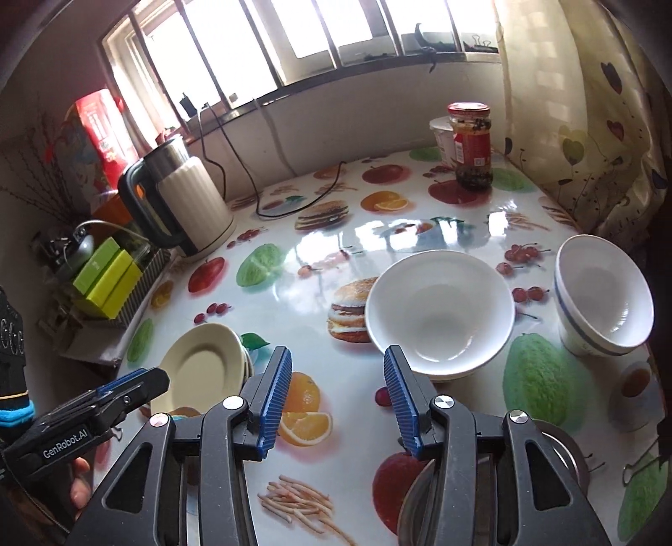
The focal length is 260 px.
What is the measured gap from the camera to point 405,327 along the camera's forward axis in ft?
0.691

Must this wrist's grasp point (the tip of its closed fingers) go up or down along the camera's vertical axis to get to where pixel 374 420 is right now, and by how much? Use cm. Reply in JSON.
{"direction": "down", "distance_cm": 7.4}

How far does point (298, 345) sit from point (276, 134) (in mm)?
506

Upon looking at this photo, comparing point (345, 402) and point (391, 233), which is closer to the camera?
point (345, 402)

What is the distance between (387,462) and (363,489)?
29 millimetres

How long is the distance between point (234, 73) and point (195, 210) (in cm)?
36.7

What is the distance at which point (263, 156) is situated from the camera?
1.861 feet

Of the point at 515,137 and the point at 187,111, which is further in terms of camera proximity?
the point at 187,111

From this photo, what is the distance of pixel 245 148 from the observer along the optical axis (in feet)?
1.807

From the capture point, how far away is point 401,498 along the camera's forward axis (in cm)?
13.8

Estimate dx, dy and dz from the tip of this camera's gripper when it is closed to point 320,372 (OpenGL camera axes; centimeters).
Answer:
(-1.6, -4.6, -10.5)

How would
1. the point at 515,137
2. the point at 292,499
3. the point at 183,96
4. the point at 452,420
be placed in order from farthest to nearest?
the point at 183,96 → the point at 515,137 → the point at 292,499 → the point at 452,420

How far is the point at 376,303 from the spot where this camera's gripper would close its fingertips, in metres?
0.079

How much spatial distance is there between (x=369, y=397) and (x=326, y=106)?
1.854ft

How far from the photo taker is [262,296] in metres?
0.331

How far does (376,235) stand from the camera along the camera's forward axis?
34.3cm

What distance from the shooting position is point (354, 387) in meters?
0.214

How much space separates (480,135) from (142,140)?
0.823 m

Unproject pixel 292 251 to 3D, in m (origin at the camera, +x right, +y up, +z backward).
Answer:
(-0.063, 0.050, -0.376)

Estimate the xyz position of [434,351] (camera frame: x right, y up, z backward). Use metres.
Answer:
(0.088, -0.058, -0.212)

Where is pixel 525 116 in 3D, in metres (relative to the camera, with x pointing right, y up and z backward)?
(0.374, 0.332, -0.321)

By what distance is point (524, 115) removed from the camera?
321 mm

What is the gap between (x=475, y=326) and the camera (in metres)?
0.190

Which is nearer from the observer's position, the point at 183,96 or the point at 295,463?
the point at 295,463

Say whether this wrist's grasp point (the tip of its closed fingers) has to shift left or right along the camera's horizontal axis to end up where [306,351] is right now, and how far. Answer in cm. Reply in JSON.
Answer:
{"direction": "left", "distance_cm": 3.0}

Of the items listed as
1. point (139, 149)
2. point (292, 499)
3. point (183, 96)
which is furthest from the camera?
point (139, 149)

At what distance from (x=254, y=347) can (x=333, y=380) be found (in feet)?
0.345
